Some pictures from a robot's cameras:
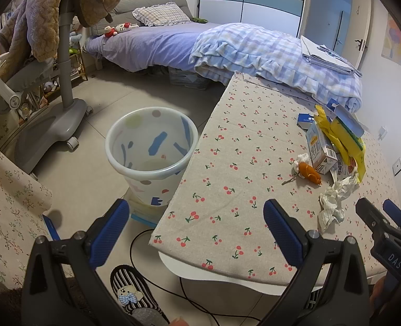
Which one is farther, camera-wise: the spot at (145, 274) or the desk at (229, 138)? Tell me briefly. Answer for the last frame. The spot at (145, 274) is further.
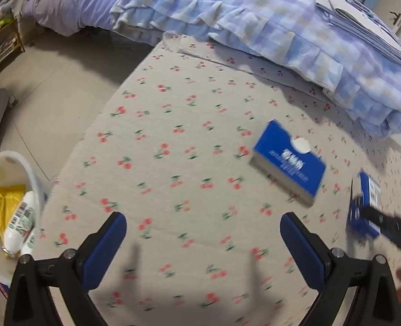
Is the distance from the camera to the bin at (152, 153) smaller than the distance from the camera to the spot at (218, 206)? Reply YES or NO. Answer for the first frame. NO
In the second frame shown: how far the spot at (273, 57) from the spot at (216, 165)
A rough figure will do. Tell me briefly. About 0.19 meters, straight-line.
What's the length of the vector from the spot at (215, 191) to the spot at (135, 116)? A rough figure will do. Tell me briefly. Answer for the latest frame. About 0.12 meters, straight-line.
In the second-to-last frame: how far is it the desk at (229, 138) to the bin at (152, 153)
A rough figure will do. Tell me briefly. About 0.25 meters, straight-line.
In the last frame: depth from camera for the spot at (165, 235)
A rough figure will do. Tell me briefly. The depth is 0.15 meters.
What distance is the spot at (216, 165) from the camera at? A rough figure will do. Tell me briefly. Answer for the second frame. That's 0.19 meters.
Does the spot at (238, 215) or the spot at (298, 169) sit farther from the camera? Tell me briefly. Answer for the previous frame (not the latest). Farther: the spot at (298, 169)
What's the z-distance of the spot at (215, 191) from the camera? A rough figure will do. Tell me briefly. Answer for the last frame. About 0.18 meters from the camera.
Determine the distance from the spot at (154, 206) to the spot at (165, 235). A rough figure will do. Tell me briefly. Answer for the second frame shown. 0.03 meters or so.
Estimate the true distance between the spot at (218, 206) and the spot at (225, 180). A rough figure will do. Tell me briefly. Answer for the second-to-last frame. Around 0.04 meters, point to point.
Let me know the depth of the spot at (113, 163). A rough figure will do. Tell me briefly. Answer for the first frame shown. The camera is 0.25 meters from the spot at (113, 163).
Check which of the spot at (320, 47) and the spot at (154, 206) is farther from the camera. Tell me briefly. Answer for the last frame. I think the spot at (320, 47).
